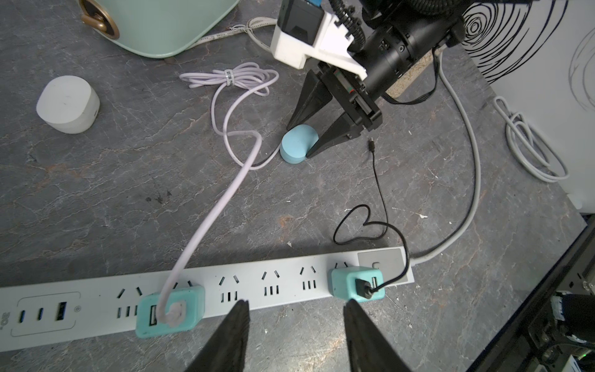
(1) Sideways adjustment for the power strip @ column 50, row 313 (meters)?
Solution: Should be 0.199 meters left.
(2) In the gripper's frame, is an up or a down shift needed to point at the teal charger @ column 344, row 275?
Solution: It's down.
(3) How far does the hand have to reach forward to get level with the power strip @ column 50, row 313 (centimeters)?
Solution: Looks like 4.5 centimeters.
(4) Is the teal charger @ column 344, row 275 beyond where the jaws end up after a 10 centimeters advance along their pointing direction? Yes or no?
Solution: No.
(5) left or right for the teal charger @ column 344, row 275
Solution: right
